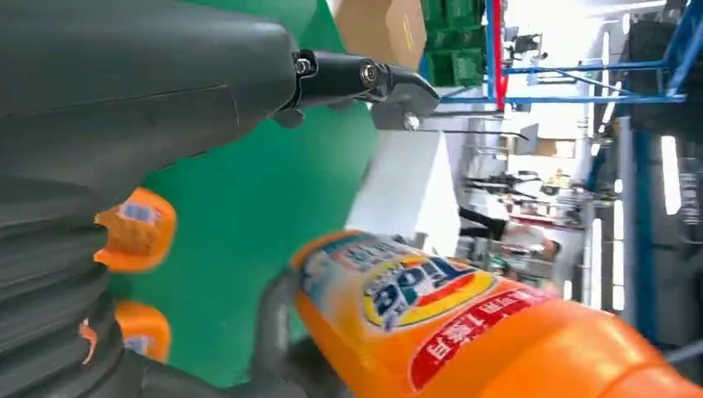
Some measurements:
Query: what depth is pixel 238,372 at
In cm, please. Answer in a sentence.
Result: The camera sees pixel 238,372 at a depth of 53.1 centimetres.
